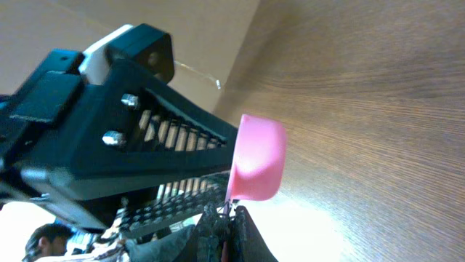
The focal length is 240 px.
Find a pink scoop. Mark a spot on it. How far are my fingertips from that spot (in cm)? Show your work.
Where the fingertips would meet: at (230, 217), depth ≈ 9.5 cm
Pink scoop: at (259, 157), depth ≈ 10.5 cm
Forward = object depth - fingertip depth = 10.5 - 9.5 = 1.0 cm
Right of the fingertips ≈ 1.3 cm
Down from the fingertips ≈ -2.3 cm
Total distance = √(forward² + right² + down²) = √(1.0² + 1.3² + (-2.3)²) = 2.8 cm
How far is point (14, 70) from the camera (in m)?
0.655
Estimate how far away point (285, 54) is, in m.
0.519
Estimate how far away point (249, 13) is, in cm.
82.8
